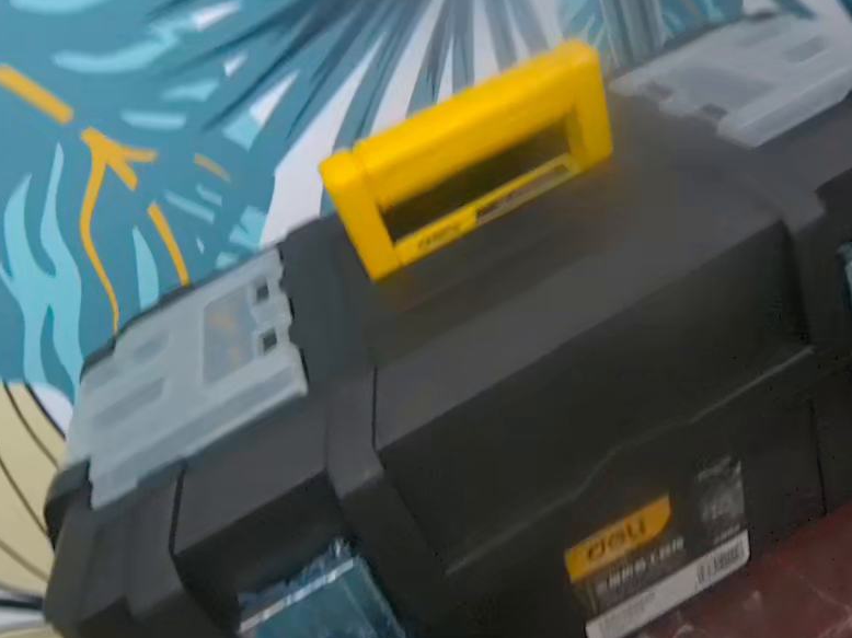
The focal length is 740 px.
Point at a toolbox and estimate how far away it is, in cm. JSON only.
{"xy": [628, 310], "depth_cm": 26.9}
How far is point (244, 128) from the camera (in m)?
0.46
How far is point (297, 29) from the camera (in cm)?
47.2
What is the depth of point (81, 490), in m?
0.26
